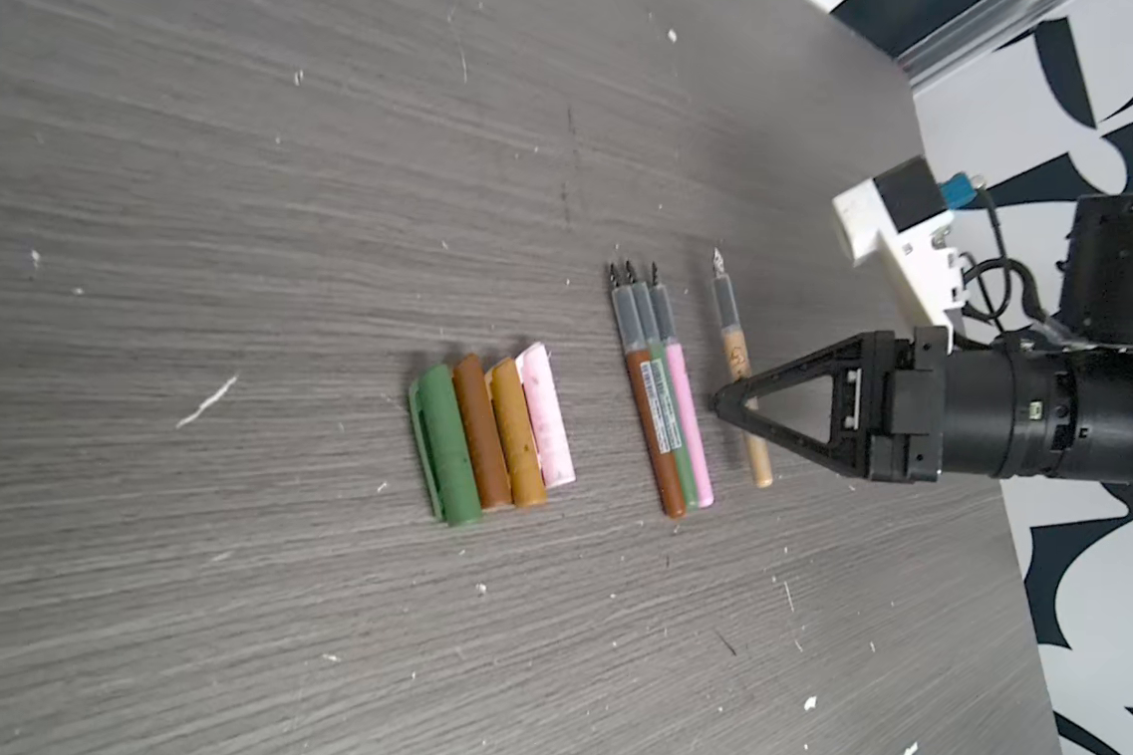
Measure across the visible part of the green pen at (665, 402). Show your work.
Physical size ≈ 11.3 cm
Opposite edges: (637, 279), (690, 508)
Apparent size = √((690 - 637)² + (508 - 279)²) = 235 px
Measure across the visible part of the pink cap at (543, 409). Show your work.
Physical size ≈ 5.7 cm
Opposite edges: (529, 345), (561, 484)
Apparent size = √((561 - 529)² + (484 - 345)²) = 143 px
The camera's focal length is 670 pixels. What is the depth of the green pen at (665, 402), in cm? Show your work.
Distance from the camera = focal length × physical size / apparent size = 670 × 11.3 / 235 = 32.2 cm
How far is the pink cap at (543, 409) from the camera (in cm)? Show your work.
Distance from the camera = focal length × physical size / apparent size = 670 × 5.7 / 143 = 26.7 cm
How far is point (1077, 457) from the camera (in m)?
0.306
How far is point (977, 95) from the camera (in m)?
0.701
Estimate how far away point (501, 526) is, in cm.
27.4
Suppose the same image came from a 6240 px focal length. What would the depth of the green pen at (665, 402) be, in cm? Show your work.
Distance from the camera = focal length × physical size / apparent size = 6240 × 11.3 / 235 = 300.1 cm
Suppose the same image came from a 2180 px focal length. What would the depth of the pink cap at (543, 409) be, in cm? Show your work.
Distance from the camera = focal length × physical size / apparent size = 2180 × 5.7 / 143 = 86.9 cm
